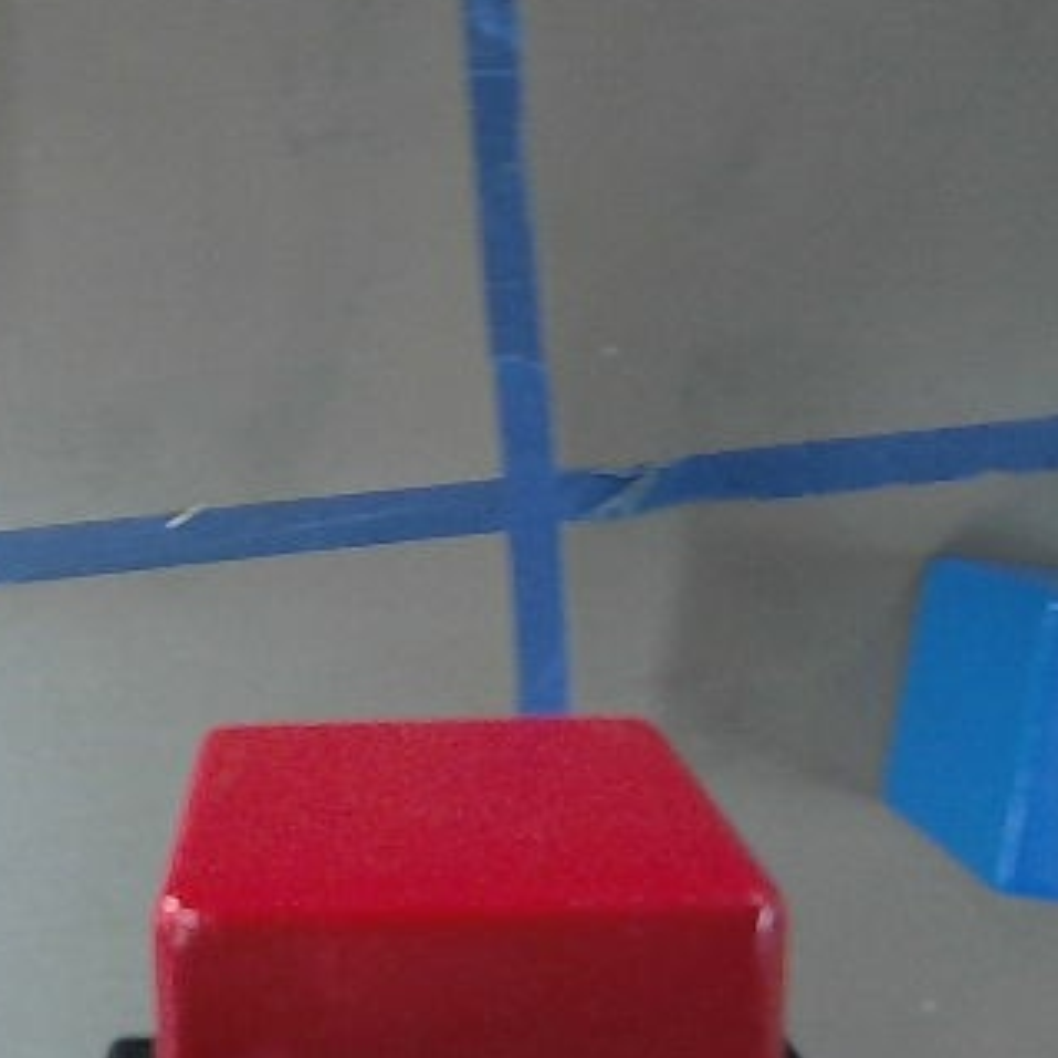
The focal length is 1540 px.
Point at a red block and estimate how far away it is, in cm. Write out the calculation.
Pixel: (469, 956)
Endpoints: (160, 1038), (781, 1038)
Span in pixels = 781 - 160 = 621 px
Physical span ≈ 5.1 cm
Depth = focal length × physical span / span in pixels = 1540 × 5.1 / 621 = 12.6 cm
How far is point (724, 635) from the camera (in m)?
0.290
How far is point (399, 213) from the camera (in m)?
0.276
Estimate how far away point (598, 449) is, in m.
0.284
